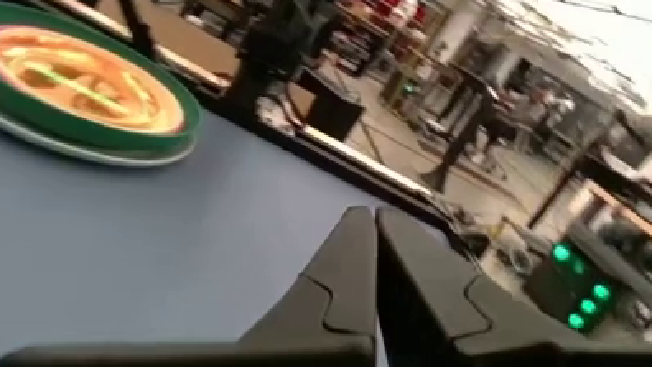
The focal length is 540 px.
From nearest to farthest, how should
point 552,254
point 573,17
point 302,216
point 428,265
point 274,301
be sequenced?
point 428,265, point 274,301, point 302,216, point 552,254, point 573,17

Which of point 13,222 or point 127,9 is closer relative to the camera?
point 13,222

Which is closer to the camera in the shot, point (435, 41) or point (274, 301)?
point (274, 301)

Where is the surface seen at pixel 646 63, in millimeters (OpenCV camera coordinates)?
(2492, -940, 4207)

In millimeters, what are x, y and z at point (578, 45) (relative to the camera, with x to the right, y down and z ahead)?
(2060, -1132, 4391)

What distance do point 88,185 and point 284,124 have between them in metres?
0.389

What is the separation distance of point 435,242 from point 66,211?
349 millimetres

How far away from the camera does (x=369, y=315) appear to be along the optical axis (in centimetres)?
6.6

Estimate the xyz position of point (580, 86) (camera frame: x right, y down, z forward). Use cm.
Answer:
(208.7, -80.3, 444.5)

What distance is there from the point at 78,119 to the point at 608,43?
471.6 centimetres

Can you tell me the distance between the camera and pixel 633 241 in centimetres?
343.8

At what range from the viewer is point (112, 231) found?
0.382 m

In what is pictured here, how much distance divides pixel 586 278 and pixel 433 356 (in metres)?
3.555

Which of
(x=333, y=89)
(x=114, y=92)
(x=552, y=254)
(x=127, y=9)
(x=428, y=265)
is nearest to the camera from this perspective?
(x=428, y=265)

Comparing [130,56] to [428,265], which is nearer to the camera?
[428,265]

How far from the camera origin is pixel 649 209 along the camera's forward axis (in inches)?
132.92

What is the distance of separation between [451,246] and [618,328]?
3084 mm

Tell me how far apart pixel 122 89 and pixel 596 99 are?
15.209 ft

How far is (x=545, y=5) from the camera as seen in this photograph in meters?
4.392

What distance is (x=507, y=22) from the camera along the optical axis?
4473mm

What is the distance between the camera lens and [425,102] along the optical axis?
4.753 meters

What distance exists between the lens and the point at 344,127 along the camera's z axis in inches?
107.03

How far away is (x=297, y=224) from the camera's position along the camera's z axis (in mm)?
560
